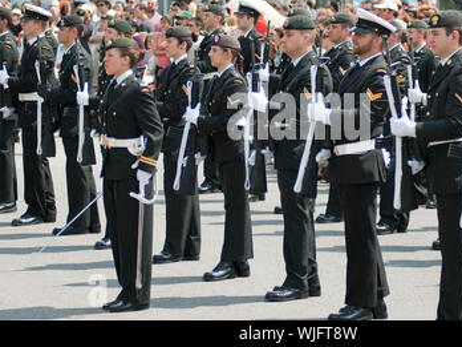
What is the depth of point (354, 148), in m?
8.141
